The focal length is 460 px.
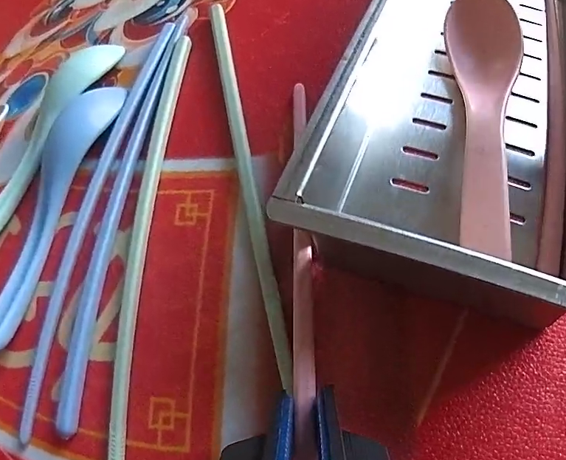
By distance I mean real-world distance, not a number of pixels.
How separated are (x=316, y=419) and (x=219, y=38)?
18.9cm

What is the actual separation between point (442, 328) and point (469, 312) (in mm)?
11

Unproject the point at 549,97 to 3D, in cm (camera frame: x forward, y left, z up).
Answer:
(17.3, -11.6, 6.3)

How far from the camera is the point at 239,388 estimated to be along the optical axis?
142 millimetres

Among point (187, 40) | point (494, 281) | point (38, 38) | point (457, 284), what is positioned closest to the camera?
point (494, 281)

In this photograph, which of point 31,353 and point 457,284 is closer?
point 457,284

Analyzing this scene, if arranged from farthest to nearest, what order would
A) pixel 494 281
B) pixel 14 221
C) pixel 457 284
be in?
pixel 14 221
pixel 457 284
pixel 494 281

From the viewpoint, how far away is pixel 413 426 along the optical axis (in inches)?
4.92

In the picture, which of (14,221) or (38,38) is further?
(38,38)

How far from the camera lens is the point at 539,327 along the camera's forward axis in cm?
13.0

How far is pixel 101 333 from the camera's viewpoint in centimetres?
16.2

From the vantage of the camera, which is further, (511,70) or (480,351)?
(511,70)

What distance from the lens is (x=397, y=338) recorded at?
139mm

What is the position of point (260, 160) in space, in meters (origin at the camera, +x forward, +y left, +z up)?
(0.184, 0.009, 0.028)

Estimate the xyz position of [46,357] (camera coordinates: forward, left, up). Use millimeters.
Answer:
(160, 95, -48)

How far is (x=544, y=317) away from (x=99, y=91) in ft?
0.72

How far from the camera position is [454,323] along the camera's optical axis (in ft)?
0.45

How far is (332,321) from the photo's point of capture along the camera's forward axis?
0.480 ft

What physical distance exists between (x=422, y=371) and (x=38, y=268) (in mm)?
161

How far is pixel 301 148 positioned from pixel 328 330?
0.06 metres

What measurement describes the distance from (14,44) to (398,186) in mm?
325

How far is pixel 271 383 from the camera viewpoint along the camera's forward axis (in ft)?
0.46

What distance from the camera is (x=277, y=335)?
0.14 meters
